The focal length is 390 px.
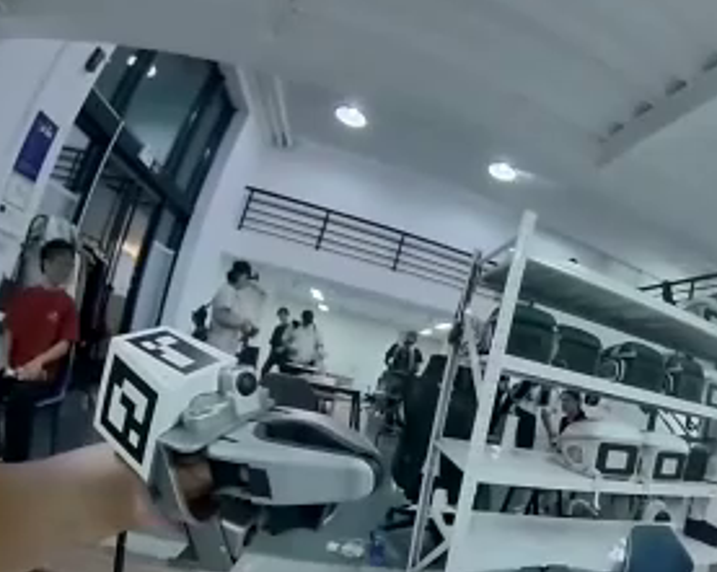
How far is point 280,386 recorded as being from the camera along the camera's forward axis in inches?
111.13

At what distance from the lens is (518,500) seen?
2.99 meters

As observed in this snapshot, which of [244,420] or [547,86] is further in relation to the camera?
[547,86]

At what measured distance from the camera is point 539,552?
1308mm

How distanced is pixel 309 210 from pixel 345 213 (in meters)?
0.69

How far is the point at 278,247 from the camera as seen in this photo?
8.04 m

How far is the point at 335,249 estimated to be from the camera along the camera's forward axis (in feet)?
26.24

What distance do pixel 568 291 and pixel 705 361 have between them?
5.019 feet

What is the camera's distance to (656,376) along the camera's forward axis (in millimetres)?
1457

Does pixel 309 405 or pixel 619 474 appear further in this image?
pixel 309 405

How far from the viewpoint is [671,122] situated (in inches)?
55.26

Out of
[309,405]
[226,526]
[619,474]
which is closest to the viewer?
[226,526]

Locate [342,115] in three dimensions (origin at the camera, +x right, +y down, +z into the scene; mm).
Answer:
(-385, -2827, 6891)

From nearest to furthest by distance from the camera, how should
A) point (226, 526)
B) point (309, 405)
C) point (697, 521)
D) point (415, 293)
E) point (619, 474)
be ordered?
point (226, 526), point (619, 474), point (697, 521), point (309, 405), point (415, 293)

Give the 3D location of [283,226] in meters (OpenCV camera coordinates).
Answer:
(-1.427, -1.119, 8.099)

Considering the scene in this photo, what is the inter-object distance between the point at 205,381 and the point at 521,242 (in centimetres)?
132.1

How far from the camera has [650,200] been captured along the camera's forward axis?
2.06m

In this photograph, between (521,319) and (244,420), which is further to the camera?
(521,319)

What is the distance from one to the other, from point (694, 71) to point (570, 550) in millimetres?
2371

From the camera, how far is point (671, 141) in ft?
5.65

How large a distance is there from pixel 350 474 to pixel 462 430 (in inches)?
76.57

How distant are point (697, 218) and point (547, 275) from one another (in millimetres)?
1646

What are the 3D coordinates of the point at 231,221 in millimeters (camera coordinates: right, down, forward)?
(-2357, -1201, 7939)
